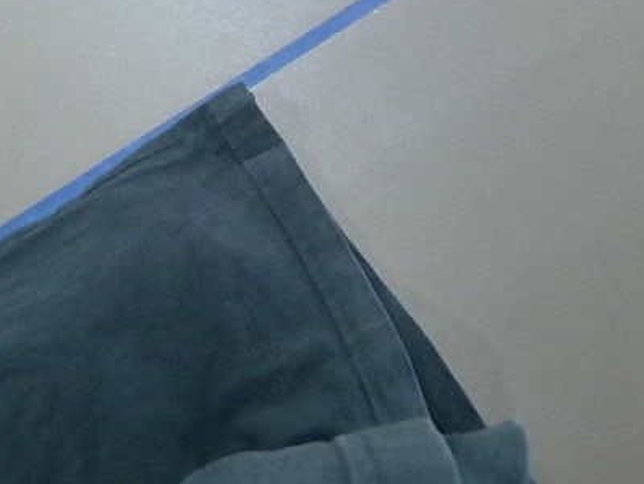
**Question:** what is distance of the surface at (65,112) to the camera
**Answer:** about 0.390 meters

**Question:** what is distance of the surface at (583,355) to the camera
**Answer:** about 0.328 meters

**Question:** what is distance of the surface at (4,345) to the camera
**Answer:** about 0.335 meters

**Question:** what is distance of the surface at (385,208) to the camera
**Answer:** about 0.359 meters

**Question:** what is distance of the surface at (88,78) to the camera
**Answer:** about 0.397 meters

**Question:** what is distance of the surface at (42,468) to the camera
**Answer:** about 0.318 meters

